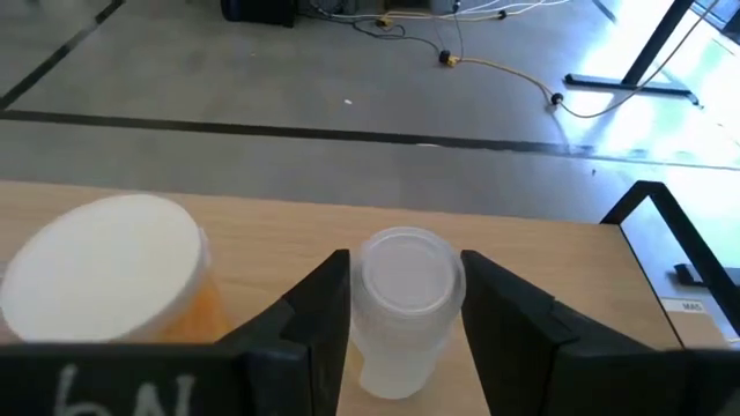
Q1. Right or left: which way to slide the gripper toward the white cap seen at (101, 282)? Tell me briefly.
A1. Left, no doubt.

